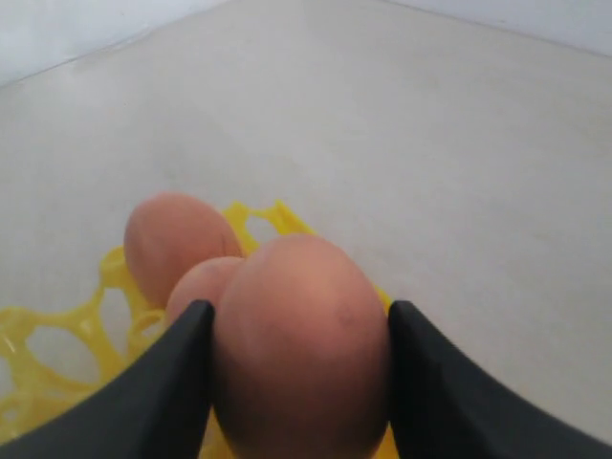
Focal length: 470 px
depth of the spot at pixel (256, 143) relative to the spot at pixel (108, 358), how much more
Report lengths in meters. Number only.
0.127
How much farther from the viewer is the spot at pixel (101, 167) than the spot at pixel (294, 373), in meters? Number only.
0.287
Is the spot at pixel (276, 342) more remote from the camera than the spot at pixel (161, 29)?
no
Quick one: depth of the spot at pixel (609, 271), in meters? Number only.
0.206
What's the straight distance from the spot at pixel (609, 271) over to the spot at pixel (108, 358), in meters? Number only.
0.230
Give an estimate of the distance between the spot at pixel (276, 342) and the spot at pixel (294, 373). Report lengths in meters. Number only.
0.006
